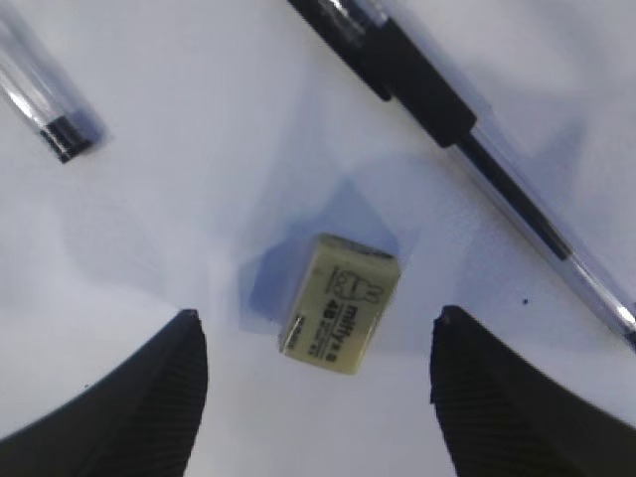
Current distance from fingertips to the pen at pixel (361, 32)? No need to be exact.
Measured at the fingertips, my distance to the pen at pixel (361, 32) is 0.07 meters.
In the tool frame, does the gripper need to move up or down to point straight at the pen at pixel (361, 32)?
In the tool frame, pointing straight at the pen at pixel (361, 32) requires the gripper to move up.
